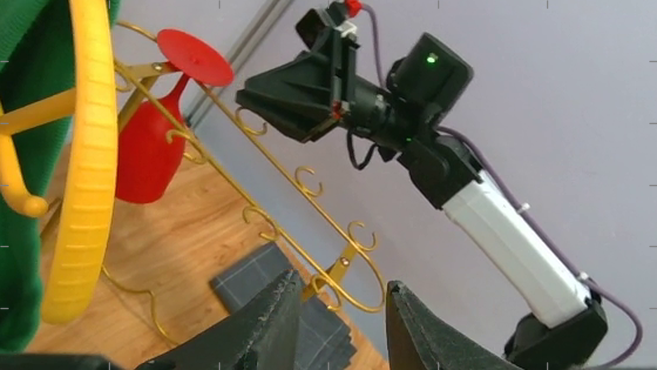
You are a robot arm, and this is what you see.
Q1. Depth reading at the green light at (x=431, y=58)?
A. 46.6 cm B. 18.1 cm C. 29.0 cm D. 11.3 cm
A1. A

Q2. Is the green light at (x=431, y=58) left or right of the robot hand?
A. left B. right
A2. B

